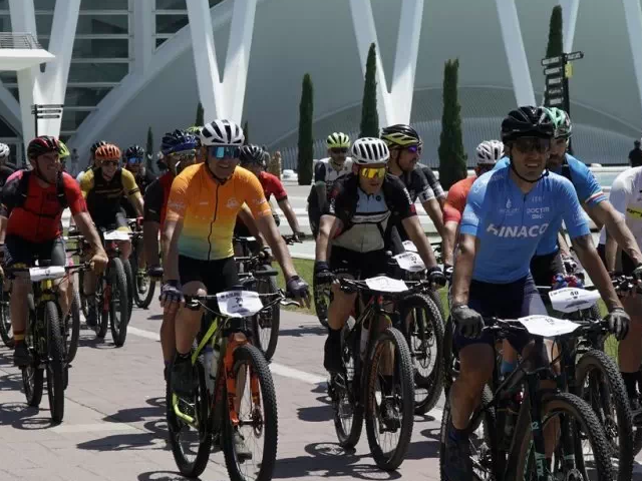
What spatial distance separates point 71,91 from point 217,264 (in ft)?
187

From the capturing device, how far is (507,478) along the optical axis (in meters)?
7.10

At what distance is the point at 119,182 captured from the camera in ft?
54.4

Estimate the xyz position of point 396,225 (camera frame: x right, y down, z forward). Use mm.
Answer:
(470, -90, 11319)

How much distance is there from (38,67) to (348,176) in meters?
45.2

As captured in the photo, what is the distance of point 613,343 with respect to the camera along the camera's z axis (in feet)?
39.1

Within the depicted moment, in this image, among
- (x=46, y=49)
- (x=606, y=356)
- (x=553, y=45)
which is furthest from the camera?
(x=46, y=49)

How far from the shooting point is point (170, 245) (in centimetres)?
951

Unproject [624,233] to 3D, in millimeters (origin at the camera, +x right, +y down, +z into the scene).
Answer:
(1447, -31, 8655)

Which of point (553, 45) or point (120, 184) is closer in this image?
point (120, 184)

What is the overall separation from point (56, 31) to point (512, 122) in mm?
45643

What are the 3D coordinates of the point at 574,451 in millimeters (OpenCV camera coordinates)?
(930, 776, 6678)

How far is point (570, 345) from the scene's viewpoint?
24.1 feet

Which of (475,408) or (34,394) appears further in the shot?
(34,394)

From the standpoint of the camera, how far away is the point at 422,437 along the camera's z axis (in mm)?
10781

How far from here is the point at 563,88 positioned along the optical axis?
2659 centimetres

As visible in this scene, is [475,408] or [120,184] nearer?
[475,408]

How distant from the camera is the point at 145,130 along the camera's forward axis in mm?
65682

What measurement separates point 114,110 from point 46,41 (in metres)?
6.44

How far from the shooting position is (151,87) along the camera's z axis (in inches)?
2540

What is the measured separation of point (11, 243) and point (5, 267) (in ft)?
0.90

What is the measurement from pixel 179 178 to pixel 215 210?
29cm

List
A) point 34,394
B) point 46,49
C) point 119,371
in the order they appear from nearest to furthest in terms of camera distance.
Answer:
point 34,394 → point 119,371 → point 46,49
